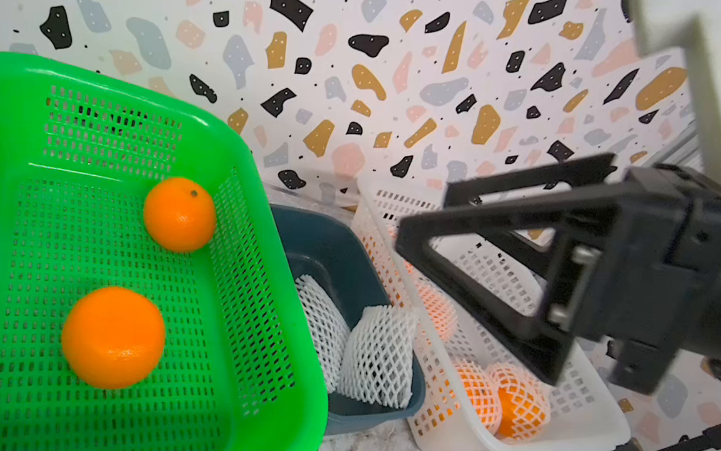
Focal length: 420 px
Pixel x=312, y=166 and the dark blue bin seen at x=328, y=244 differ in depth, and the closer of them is the dark blue bin seen at x=328, y=244.
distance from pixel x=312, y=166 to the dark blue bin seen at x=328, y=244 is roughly 16.5 cm
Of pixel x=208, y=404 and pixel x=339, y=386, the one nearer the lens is pixel x=208, y=404.
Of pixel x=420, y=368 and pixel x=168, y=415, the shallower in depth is pixel x=168, y=415.
